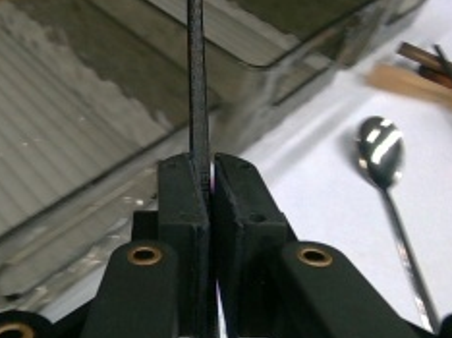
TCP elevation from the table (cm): 11.0
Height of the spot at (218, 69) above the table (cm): 6.6
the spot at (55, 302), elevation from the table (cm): 0.0
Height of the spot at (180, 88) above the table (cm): 6.6
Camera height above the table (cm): 19.9
